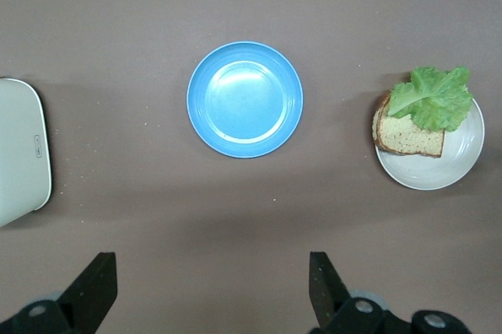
1. The blue plate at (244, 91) — depth?
57.5 cm or so.
2. The white toaster — depth?
45.7 cm or so.
3. Gripper-to-white toaster alignment offset, please.
I'd say 31.3 cm to the left and 0.0 cm up.
